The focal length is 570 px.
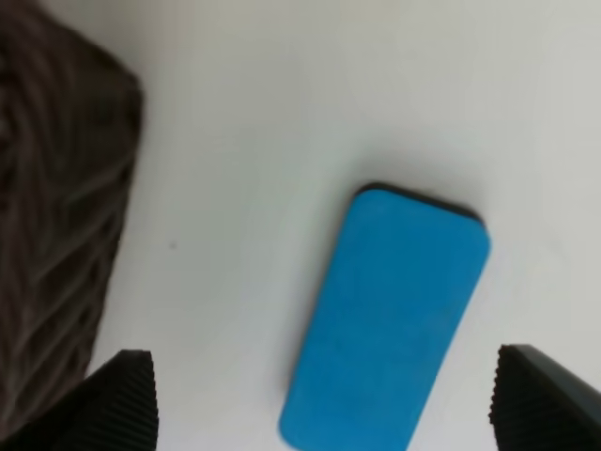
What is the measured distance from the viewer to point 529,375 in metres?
0.104

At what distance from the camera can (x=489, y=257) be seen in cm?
20.4

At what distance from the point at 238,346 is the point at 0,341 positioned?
0.310 ft

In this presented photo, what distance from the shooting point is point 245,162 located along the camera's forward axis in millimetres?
211

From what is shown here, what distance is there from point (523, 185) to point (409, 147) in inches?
1.61

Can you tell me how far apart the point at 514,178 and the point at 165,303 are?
0.139 m

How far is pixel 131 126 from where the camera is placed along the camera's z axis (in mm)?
203

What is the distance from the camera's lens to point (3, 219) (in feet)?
0.460

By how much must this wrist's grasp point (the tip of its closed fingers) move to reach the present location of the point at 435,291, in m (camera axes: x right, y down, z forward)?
(0.041, -0.008, 0.073)

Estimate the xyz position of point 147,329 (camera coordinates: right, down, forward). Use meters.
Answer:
(-0.064, 0.041, 0.231)

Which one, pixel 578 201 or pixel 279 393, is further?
pixel 279 393

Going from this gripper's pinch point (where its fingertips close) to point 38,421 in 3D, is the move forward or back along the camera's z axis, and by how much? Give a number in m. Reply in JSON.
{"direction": "back", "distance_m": 0.031}

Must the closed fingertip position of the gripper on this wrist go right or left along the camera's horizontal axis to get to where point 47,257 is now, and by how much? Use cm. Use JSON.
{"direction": "left", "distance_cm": 7.7}

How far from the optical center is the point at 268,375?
0.749ft

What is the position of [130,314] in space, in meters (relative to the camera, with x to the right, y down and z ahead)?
(-0.070, 0.034, 0.230)

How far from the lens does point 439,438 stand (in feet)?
0.752

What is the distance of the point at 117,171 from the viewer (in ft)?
0.656

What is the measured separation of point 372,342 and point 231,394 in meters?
0.066

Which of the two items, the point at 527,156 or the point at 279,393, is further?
the point at 279,393

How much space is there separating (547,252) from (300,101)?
10.2cm

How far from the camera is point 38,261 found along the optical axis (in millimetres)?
158

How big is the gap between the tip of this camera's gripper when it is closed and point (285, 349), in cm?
10.3

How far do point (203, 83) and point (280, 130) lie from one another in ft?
0.104

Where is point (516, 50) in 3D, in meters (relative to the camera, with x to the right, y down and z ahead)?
(0.069, -0.058, 0.187)
